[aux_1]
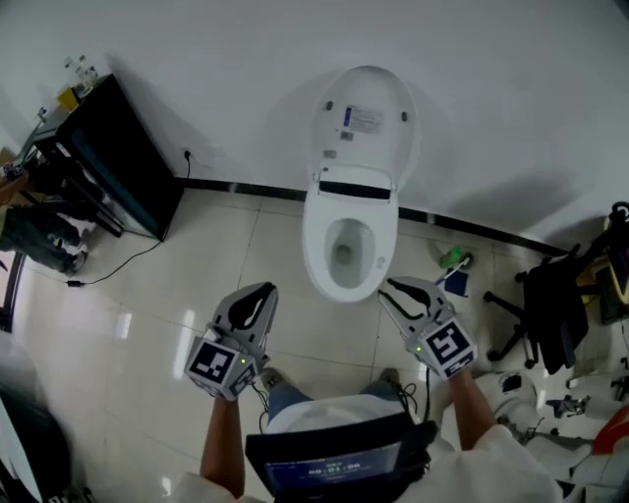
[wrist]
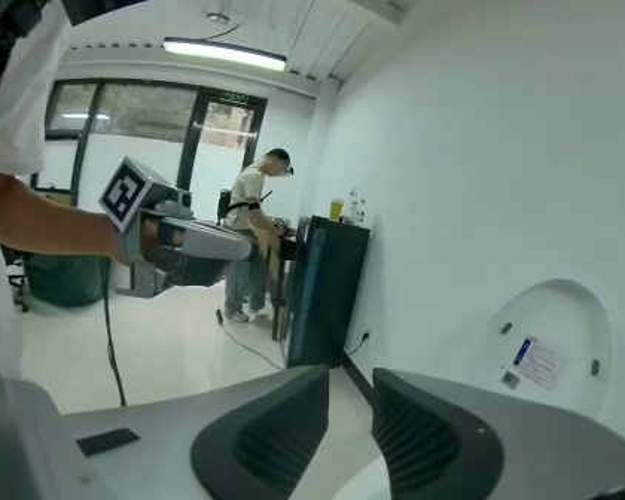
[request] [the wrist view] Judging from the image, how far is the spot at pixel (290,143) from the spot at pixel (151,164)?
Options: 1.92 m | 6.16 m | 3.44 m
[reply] 1.92 m
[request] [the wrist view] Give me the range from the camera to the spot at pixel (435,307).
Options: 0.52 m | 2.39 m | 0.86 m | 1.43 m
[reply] 0.86 m
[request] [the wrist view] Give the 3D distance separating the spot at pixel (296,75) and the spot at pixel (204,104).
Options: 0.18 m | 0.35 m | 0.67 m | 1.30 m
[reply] 1.30 m
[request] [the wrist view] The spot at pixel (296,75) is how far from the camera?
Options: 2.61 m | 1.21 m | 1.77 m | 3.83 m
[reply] 2.61 m
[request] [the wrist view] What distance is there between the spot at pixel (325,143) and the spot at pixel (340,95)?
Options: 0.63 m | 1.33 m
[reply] 0.63 m
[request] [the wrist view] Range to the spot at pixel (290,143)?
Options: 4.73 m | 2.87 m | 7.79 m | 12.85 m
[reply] 2.87 m
